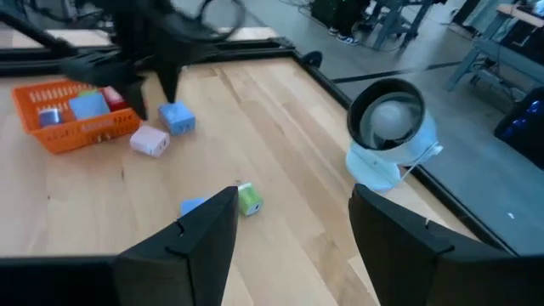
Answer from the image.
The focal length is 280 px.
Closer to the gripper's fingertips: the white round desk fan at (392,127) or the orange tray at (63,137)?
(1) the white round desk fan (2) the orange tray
1
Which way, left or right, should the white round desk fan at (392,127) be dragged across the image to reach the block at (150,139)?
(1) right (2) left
2
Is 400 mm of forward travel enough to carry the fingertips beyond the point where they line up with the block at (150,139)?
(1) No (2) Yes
2
